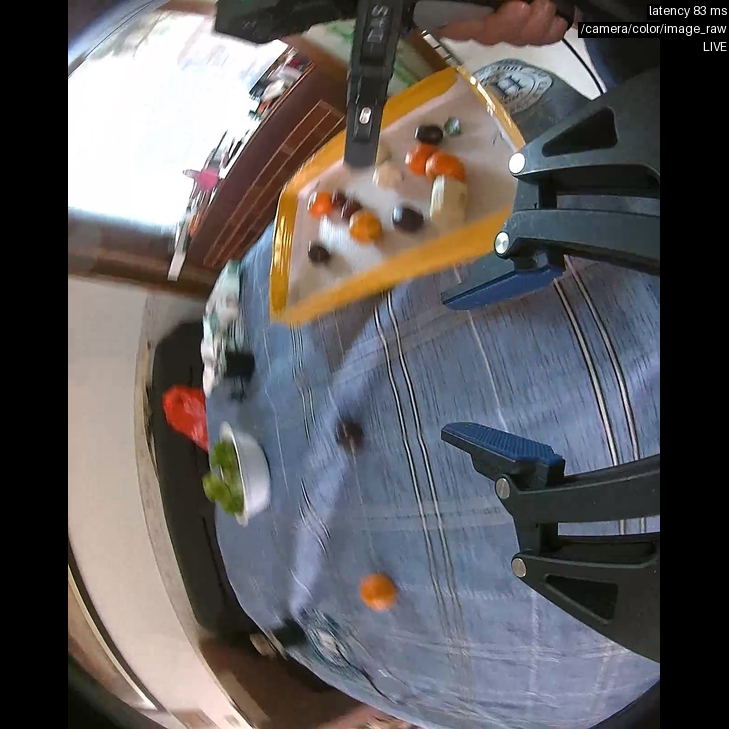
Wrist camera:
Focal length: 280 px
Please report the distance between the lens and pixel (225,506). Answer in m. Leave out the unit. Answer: 0.331
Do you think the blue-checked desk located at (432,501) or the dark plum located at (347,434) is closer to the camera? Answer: blue-checked desk
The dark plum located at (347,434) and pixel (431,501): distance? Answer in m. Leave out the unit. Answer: 0.099
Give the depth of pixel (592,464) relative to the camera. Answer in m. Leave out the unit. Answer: 0.128
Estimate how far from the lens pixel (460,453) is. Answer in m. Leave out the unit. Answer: 0.197
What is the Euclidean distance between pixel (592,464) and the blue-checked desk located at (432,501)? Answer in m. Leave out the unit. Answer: 0.129
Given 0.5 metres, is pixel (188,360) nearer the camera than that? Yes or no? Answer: no
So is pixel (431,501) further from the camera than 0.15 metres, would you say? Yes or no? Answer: yes
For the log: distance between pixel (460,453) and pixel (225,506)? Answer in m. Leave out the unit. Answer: 0.344
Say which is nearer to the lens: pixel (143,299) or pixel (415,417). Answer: pixel (415,417)
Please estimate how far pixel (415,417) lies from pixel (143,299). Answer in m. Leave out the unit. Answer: 1.971
